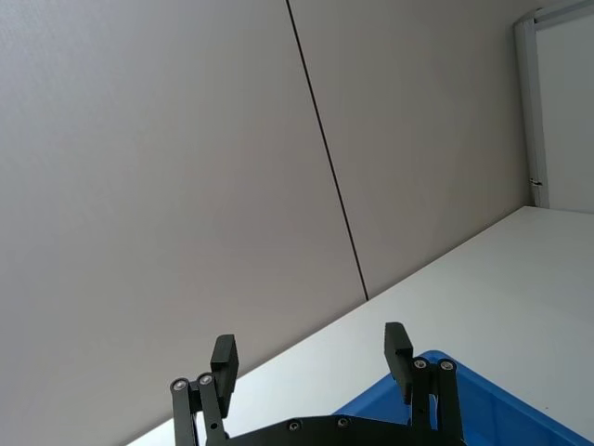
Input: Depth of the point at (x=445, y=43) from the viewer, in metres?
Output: 0.596 metres.
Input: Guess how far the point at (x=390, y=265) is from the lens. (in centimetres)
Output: 61.8 centimetres.
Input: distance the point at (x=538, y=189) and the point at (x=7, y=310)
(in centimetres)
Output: 86.0 centimetres.
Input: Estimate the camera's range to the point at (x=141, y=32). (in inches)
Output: 16.0 inches.
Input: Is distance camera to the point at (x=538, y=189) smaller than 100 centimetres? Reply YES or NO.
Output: YES.
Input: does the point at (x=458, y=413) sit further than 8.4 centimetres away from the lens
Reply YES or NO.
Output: YES.
